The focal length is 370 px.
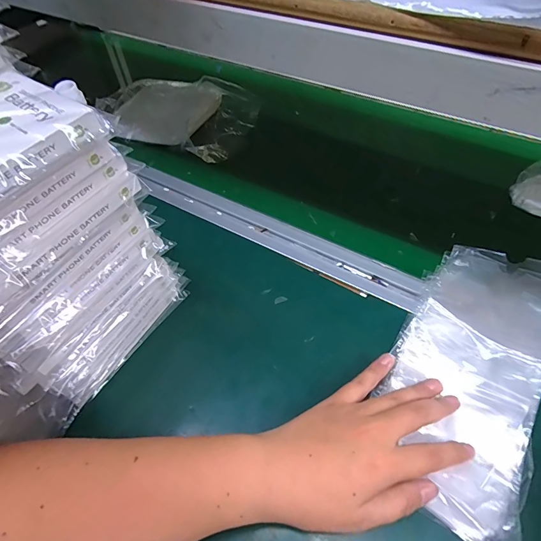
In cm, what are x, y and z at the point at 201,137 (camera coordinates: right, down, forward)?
(-10.2, -19.6, 55.0)

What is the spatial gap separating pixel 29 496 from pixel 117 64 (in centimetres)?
95.0

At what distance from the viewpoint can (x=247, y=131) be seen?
0.558 meters

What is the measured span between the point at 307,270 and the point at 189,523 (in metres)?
0.248

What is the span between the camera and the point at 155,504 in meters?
0.231

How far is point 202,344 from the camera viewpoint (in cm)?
35.3

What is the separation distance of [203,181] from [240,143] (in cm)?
9.0

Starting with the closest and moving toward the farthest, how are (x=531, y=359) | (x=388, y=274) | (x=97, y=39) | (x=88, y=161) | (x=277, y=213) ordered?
(x=88, y=161), (x=531, y=359), (x=388, y=274), (x=277, y=213), (x=97, y=39)

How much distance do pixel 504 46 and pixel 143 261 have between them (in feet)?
0.924

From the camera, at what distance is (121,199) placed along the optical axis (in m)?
0.252

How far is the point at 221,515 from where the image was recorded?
9.23 inches

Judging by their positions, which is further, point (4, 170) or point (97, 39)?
point (97, 39)

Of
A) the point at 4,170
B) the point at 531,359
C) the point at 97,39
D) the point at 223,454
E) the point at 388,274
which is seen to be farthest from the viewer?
the point at 97,39

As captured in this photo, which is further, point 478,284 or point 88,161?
point 478,284

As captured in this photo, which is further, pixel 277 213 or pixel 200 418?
pixel 277 213

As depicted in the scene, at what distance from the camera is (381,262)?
40.6cm

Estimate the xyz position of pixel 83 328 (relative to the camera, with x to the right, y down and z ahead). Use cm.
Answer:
(-14.0, 4.4, 28.1)

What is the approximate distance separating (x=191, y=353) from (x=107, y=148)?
0.195 m

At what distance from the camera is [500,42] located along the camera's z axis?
0.706 ft

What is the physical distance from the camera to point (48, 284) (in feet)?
0.797

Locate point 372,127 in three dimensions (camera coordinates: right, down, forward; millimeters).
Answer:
(152, -212, 557)

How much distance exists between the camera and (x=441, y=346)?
0.324 metres

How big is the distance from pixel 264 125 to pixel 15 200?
422 mm
